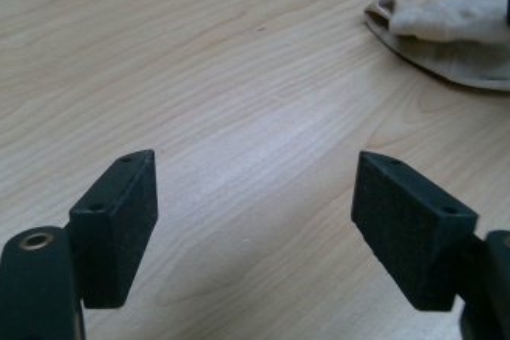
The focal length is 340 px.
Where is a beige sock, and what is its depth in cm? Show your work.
Pixel: (504, 65)
Endpoints: (449, 79), (462, 28)
Apparent size = √((462 − 449)² + (79 − 28)²) = 53 px
Real size ≈ 3.0 cm
Depth = focal length × real size ÷ apparent size = 340 × 3.0 ÷ 53 = 19.2 cm
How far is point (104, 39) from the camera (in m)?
0.22
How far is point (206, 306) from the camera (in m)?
0.13
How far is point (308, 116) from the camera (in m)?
0.19
